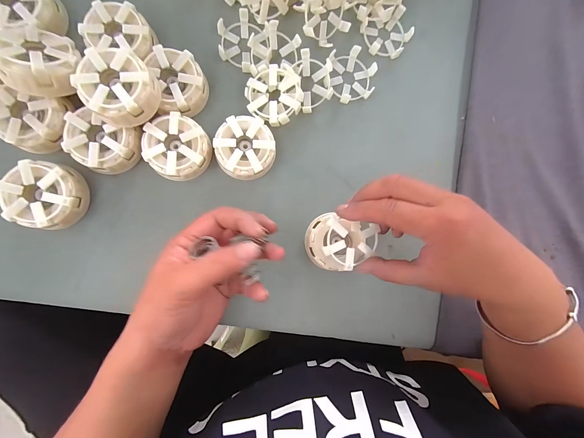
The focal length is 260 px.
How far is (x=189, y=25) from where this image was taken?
0.891ft

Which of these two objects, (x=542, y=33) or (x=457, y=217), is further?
(x=542, y=33)

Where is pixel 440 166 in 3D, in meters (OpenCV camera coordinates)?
(0.180, -0.063, 0.309)

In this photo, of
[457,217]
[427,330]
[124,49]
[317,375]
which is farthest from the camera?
[427,330]

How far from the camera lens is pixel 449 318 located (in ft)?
1.000

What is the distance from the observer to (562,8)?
0.325 meters

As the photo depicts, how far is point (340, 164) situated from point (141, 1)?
273mm

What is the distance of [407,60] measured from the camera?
304 mm

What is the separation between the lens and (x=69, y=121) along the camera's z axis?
23.2cm

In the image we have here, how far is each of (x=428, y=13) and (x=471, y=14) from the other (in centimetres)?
5.9

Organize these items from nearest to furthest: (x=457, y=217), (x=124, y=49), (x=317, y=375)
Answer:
(x=457, y=217) < (x=124, y=49) < (x=317, y=375)

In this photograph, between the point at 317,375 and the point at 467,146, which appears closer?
the point at 317,375

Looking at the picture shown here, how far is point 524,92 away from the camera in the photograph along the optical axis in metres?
0.315

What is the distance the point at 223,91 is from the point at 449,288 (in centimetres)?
28.9

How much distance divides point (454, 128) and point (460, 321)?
0.232 m

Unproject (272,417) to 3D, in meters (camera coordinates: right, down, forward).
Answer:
(-0.017, 0.177, 0.228)

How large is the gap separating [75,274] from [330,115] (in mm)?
320

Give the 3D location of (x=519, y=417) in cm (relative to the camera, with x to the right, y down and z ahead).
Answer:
(23.0, 20.0, 25.7)

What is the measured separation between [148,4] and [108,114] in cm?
14.4

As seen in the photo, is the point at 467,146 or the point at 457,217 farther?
the point at 467,146

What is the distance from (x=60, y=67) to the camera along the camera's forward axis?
223 mm

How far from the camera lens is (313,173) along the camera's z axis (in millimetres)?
298

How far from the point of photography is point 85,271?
0.854ft
